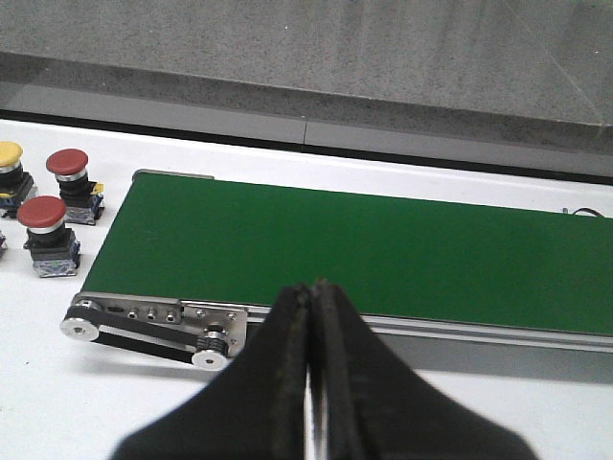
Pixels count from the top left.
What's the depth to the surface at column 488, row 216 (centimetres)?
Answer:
Roughly 47.6 cm.
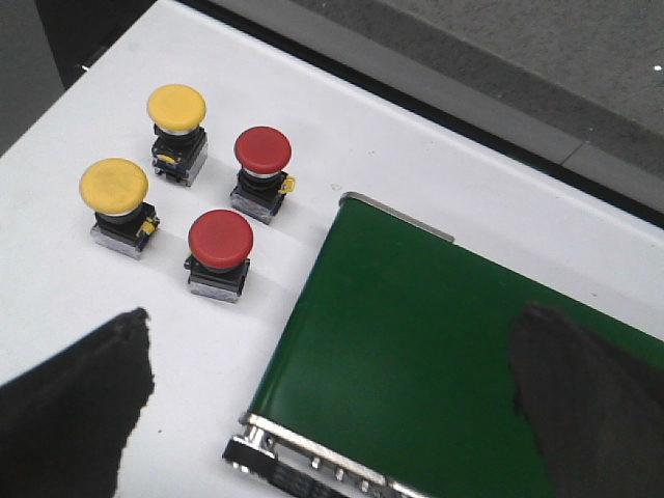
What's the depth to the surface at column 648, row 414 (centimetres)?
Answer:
Roughly 6.6 cm.
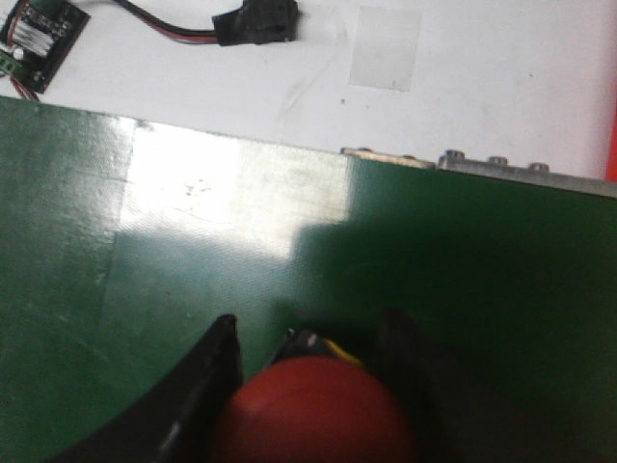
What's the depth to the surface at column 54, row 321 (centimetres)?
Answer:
Roughly 16.6 cm.
